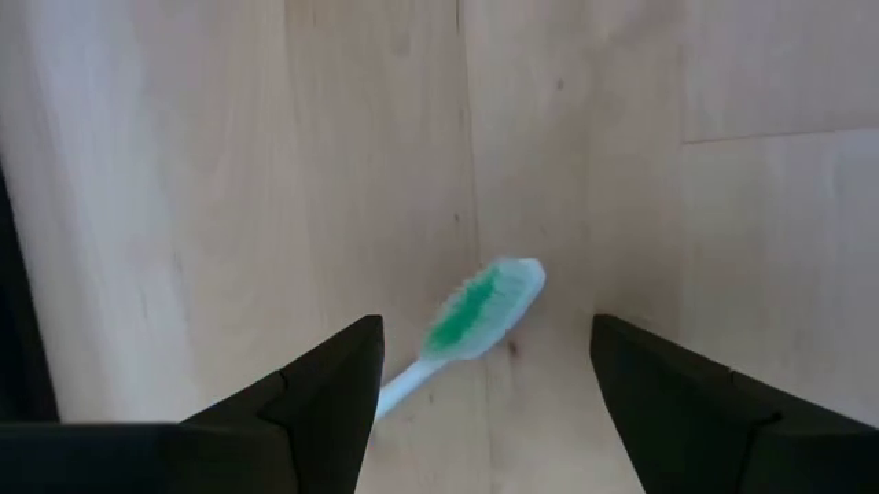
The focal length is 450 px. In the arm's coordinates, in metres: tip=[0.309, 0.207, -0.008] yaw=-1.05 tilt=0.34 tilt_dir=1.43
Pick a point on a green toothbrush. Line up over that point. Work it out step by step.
Green toothbrush: pixel (484, 309)
Going straight down, the gripper lands at: (484, 327)
Offset right in the picture ≈ 0.000 m
Offset up in the picture ≈ 0.004 m
Picture right, in the arm's axes = (cos(yaw), sin(yaw)) = (cos(-1.05), sin(-1.05)) = (0.498, -0.867)
Picture up, in the arm's axes = (-sin(yaw), cos(yaw)) = (0.867, 0.498)
Move = offset right × picture right + offset up × picture up = 0.000 × (0.498, -0.867) + 0.004 × (0.867, 0.498) = (0.003, 0.002) m
Target = tip + move = (0.309, 0.207) + (0.003, 0.002) = (0.312, 0.209) m
Length of the move = √(0.003² + 0.002²) = 0.004 m
Lined up already (within 0.02 m)? 0.004 < 0.02, so yes
